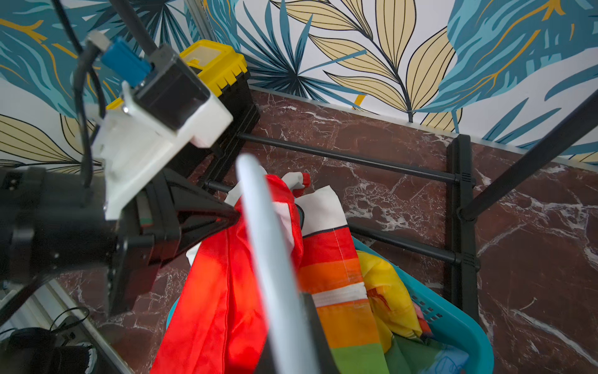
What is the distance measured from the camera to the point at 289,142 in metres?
0.547

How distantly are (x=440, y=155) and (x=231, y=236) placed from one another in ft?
1.667

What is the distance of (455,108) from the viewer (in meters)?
0.507

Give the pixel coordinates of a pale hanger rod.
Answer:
(268, 259)

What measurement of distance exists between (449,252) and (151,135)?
44.2cm

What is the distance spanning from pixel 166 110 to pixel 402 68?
55.0cm

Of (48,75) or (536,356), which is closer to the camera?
(536,356)

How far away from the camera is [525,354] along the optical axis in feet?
1.005

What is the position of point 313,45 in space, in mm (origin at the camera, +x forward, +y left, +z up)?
(565, -53, 347)

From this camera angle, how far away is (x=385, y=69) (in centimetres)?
51.9

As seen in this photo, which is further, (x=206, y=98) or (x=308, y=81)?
(x=308, y=81)

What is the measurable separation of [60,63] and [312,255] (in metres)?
0.642

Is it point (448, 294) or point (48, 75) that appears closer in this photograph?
point (448, 294)

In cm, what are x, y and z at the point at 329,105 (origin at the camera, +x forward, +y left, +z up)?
(65.8, -11.2, 22.9)

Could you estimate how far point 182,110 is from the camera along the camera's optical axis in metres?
0.121

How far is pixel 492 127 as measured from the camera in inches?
19.49

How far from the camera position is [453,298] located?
33.2 cm

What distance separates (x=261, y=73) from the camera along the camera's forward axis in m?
0.728
